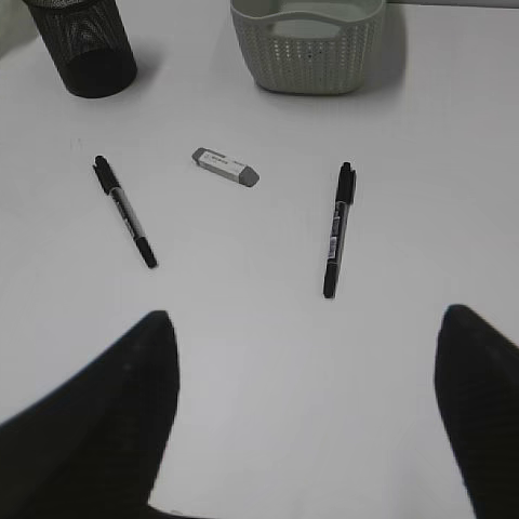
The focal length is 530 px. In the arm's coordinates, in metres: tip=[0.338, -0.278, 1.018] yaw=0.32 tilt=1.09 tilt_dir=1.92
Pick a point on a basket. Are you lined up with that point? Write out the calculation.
Basket: pixel (304, 48)
Spot straight below the gripper: below the picture
Error right in the picture ≈ -0.008 m
Error up in the picture ≈ 0.387 m
Picture right, in the arm's axes = (cos(yaw), sin(yaw)) = (cos(0.32), sin(0.32)) = (0.949, 0.315)
Picture up, in the arm's axes = (-sin(yaw), cos(yaw)) = (-0.315, 0.949)
Move = error right × picture right + error up × picture up = -0.008 × (0.949, 0.315) + 0.387 × (-0.315, 0.949) = (-0.129, 0.365) m
Goal = tip + move = (0.338, -0.278) + (-0.129, 0.365) = (0.209, 0.087) m
Length of the move = √((-0.129)² + 0.365²) = 0.387 m
Lined up (within 0.02 m)? 0.387 ≥ 0.02, so no
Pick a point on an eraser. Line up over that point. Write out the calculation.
Eraser: pixel (208, 159)
Spot straight below the gripper: below the picture
Error right in the picture ≈ -0.099 m
Error up in the picture ≈ 0.300 m
Picture right, in the arm's axes = (cos(yaw), sin(yaw)) = (cos(0.32), sin(0.32)) = (0.949, 0.315)
Picture up, in the arm's axes = (-sin(yaw), cos(yaw)) = (-0.315, 0.949)
Move = error right × picture right + error up × picture up = -0.099 × (0.949, 0.315) + 0.300 × (-0.315, 0.949) = (-0.188, 0.254) m
Goal = tip + move = (0.338, -0.278) + (-0.188, 0.254) = (0.150, -0.024) m
Length of the move = √((-0.188)² + 0.254²) = 0.316 m
Already lined up (within 0.02 m)? 0.316 ≥ 0.02, so no
